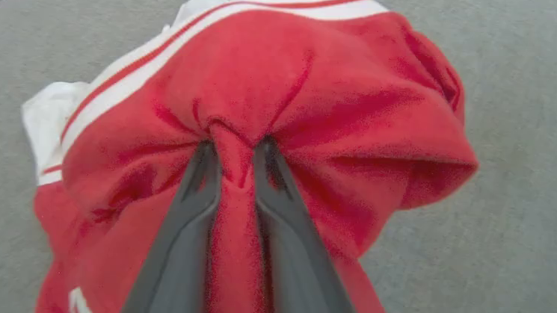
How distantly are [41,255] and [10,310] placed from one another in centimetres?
2.6

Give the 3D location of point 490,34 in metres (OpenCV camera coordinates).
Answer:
(0.159, -0.093, 0.290)

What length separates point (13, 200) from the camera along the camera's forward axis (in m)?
0.17

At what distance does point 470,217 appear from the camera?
0.22 meters

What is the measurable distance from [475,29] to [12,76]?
1.112ft

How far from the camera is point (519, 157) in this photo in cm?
24.1

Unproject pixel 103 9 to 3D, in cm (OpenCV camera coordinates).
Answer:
(-13.7, -11.6, 26.1)

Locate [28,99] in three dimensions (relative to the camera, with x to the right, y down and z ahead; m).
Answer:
(-0.157, -0.035, 0.206)

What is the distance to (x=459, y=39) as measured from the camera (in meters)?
0.28

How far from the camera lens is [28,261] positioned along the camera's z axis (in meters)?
0.16

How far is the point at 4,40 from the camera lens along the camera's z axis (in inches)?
9.29

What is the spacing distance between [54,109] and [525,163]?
0.926 feet

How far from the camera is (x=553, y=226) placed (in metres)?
0.22

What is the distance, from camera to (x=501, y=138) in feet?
0.81

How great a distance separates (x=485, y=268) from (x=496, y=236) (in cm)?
2.0

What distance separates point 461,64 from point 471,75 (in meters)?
0.01

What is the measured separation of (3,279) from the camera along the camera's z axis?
156 mm
